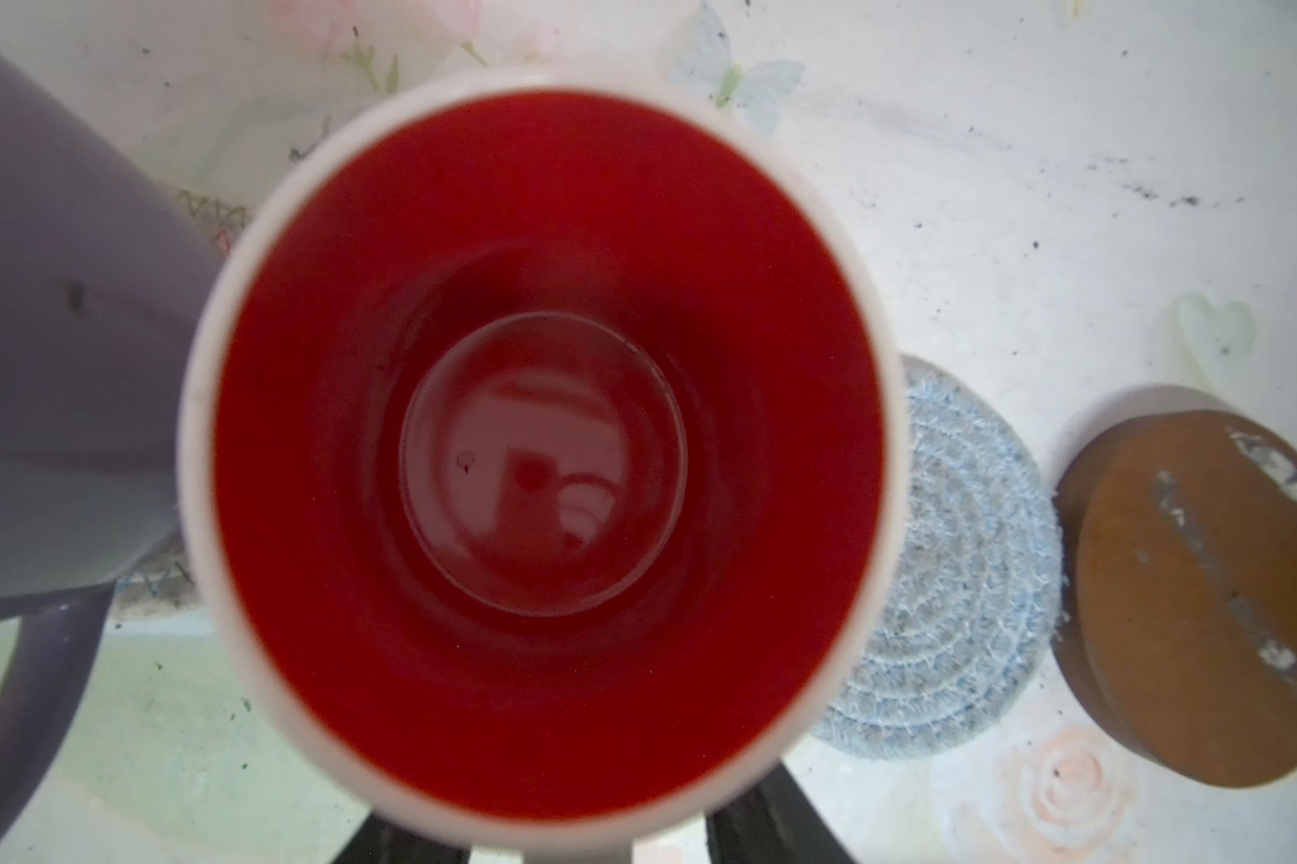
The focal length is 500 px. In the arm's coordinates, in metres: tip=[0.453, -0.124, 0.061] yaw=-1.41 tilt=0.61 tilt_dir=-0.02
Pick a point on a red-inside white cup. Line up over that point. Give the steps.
Red-inside white cup: pixel (548, 463)
Where the gripper would land: (589, 717)
Offset right in the picture ≈ -0.006 m
Offset up in the picture ≈ 0.048 m
Picture right, in the arm's axes = (cos(yaw), sin(yaw)) = (cos(-1.41), sin(-1.41)) = (0.160, -0.987)
Picture up, in the arm's axes = (-sin(yaw), cos(yaw)) = (0.987, 0.160)
Move = offset right · picture right + offset up · picture up = -0.006 · (0.160, -0.987) + 0.048 · (0.987, 0.160) = (0.046, 0.014) m
Target = tip + move = (0.453, -0.124) + (0.046, 0.014) = (0.499, -0.110) m
Distance to move = √(0.046² + 0.014²) = 0.048 m
Lined up to begin with (within 0.02 m)? 0.048 ≥ 0.02, so no
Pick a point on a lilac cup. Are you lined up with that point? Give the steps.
Lilac cup: pixel (15, 347)
Where the gripper would land: (589, 717)
Offset right in the picture ≈ -0.069 m
Offset up in the picture ≈ 0.054 m
Picture right, in the arm's axes = (cos(yaw), sin(yaw)) = (cos(-1.41), sin(-1.41)) = (0.160, -0.987)
Picture up, in the arm's axes = (-sin(yaw), cos(yaw)) = (0.987, 0.160)
Move = offset right · picture right + offset up · picture up = -0.069 · (0.160, -0.987) + 0.054 · (0.987, 0.160) = (0.042, 0.077) m
Target = tip + move = (0.453, -0.124) + (0.042, 0.077) = (0.495, -0.047) m
Distance to move = √(0.042² + 0.077²) = 0.088 m
Lined up (within 0.02 m)? 0.088 ≥ 0.02, so no
